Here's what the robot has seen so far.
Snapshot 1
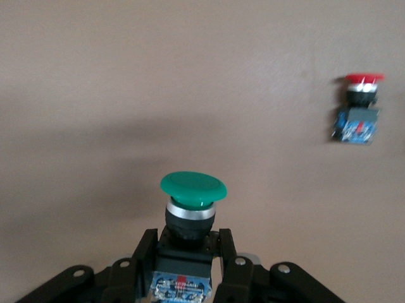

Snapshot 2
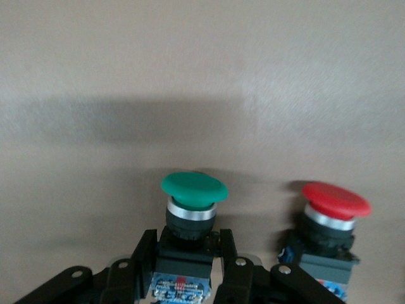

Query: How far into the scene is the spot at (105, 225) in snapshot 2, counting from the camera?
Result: 17.3 cm
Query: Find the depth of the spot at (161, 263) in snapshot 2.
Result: 13.3 cm
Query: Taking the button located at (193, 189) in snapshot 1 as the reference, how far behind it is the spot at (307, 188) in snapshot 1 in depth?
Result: 18.8 cm
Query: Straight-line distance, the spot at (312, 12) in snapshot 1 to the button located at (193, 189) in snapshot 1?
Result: 26.5 cm
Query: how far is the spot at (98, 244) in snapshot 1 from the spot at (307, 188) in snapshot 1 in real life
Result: 30.2 cm
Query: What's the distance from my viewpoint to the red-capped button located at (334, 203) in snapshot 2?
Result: 13.8 cm
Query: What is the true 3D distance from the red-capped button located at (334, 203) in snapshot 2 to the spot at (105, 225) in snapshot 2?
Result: 15.1 cm
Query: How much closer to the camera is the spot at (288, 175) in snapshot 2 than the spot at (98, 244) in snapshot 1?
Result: 18.9 cm
